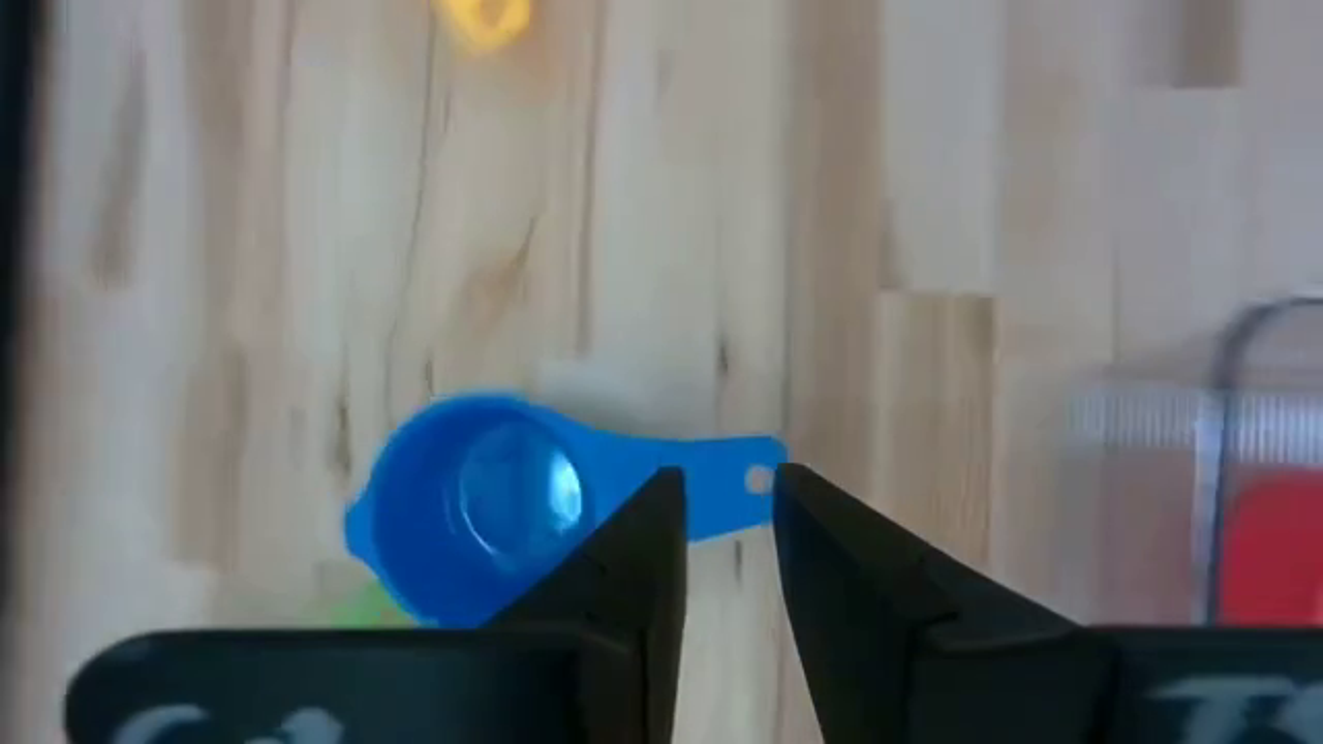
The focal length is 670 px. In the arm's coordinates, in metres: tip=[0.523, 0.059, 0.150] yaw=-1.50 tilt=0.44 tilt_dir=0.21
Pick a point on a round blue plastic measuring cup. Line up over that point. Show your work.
Round blue plastic measuring cup: at (490, 503)
Where the gripper would land: (722, 466)
Error right in the picture ≈ -0.087 m
Error up in the picture ≈ -0.015 m
Picture right, in the arm's axes = (cos(yaw), sin(yaw)) = (cos(-1.50), sin(-1.50)) = (0.071, -0.997)
Picture up, in the arm's axes = (-sin(yaw), cos(yaw)) = (0.997, 0.071)
Move = error right · picture right + error up · picture up = -0.087 · (0.071, -0.997) + (-0.015) · (0.997, 0.071) = (-0.021, 0.086) m
Target = tip + move = (0.523, 0.059) + (-0.021, 0.086) = (0.502, 0.145) m
Length of the move = √((-0.021)² + 0.086²) = 0.089 m
Lined up to begin with (within 0.02 m)? 0.089 ≥ 0.02, so no
